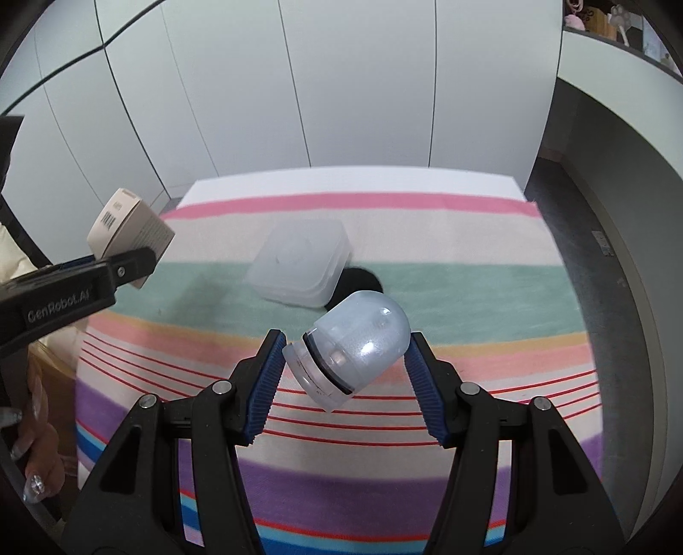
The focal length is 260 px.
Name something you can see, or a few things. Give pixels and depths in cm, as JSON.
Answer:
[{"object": "cloth", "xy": [470, 299], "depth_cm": 21.9}, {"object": "translucent domed container", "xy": [352, 350], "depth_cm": 10.3}, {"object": "translucent square lidded box", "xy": [301, 263], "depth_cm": 22.1}]

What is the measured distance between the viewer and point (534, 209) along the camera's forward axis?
28.3 centimetres

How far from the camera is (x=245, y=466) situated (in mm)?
153

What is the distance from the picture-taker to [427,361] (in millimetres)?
92

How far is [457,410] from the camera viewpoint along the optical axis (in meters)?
0.068

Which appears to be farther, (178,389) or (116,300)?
(116,300)

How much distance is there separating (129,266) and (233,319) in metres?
0.120

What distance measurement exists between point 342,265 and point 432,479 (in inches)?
7.75

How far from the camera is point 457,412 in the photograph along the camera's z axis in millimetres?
68

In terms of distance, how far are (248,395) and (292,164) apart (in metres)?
1.121

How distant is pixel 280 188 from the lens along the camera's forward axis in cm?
35.0

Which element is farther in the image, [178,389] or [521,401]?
[178,389]

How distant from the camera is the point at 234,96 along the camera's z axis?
79.8 cm

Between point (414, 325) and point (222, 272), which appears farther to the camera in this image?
point (222, 272)

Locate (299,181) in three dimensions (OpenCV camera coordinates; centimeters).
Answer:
(-5.9, -12.9, 35.5)

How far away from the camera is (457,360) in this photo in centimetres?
18.9

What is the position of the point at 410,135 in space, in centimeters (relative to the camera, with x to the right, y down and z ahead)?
(25.9, -51.8, 87.9)

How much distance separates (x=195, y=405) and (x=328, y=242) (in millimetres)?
182
